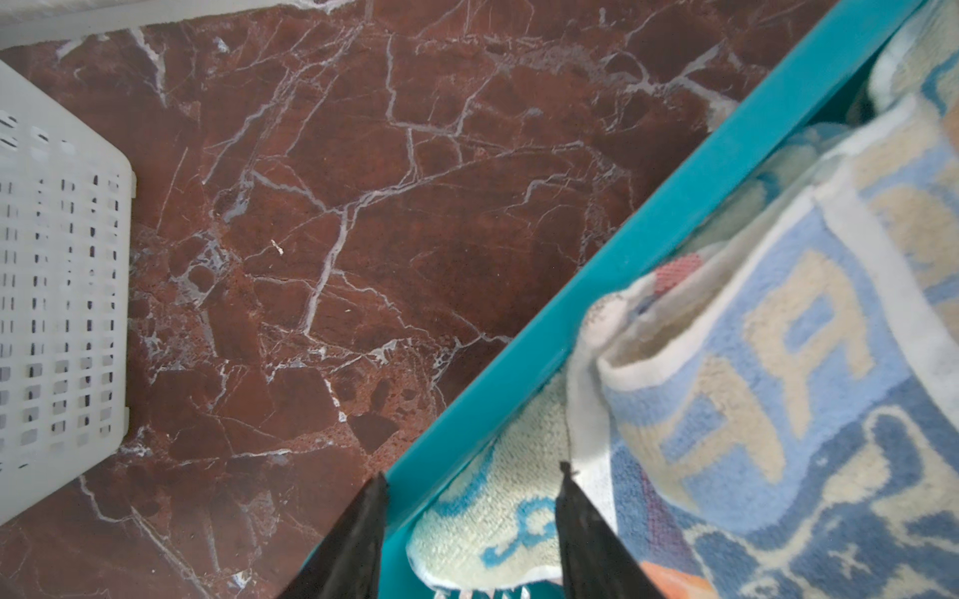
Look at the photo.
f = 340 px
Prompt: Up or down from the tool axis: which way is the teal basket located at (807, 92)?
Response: Shift up.

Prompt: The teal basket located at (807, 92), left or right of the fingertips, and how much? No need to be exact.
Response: Probably 0.09 m right.

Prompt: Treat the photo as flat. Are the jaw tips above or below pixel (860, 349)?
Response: In the photo, the jaw tips are below pixel (860, 349).

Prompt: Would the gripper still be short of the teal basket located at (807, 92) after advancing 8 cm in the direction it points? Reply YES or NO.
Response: NO

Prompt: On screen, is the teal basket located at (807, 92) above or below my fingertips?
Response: In the picture, the teal basket located at (807, 92) is above the fingertips.

